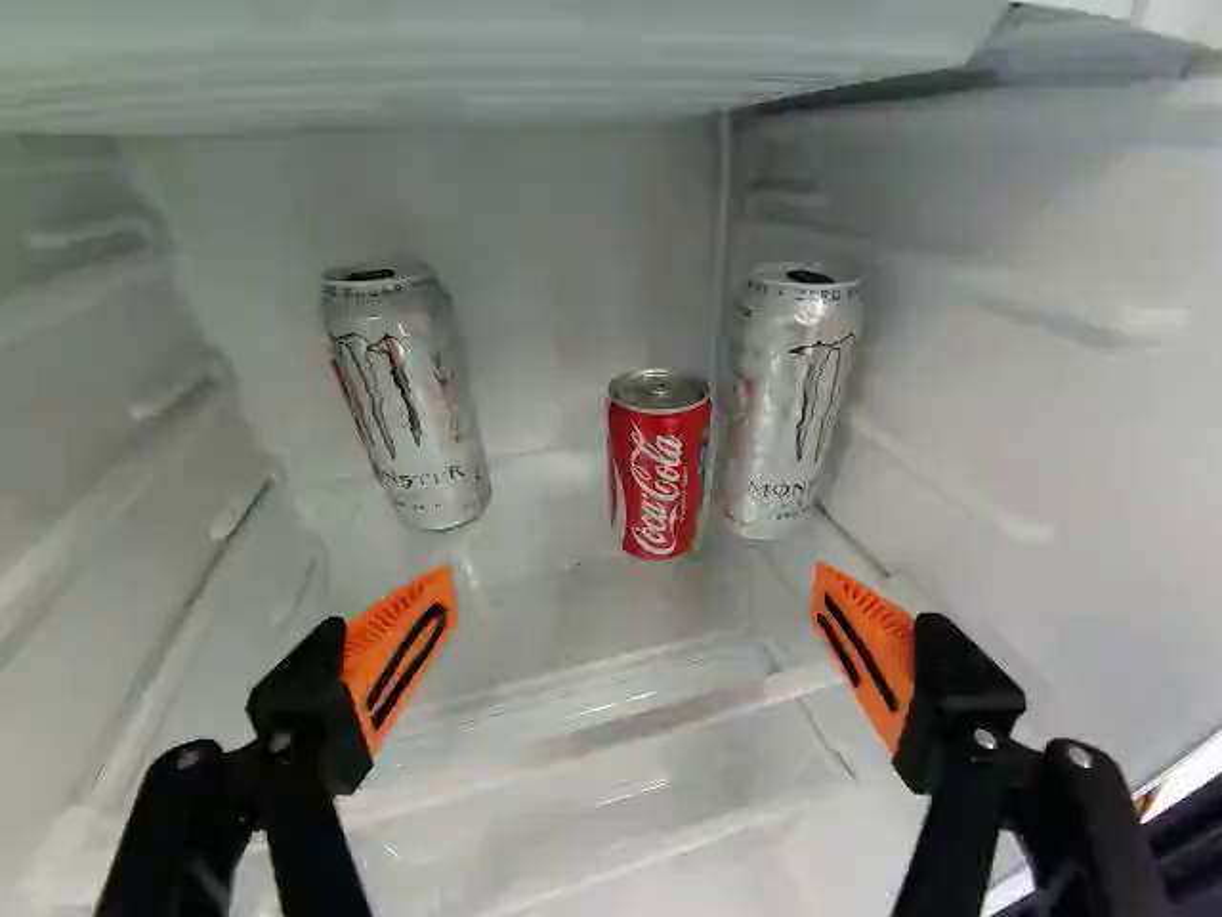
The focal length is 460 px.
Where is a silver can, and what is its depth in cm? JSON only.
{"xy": [388, 314], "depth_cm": 22.3}
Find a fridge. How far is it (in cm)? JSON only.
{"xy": [634, 736], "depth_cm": 18.8}
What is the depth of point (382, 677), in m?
0.13
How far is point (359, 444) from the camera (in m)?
0.36
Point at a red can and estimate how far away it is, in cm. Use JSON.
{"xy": [659, 409], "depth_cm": 22.3}
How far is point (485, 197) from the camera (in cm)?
29.8
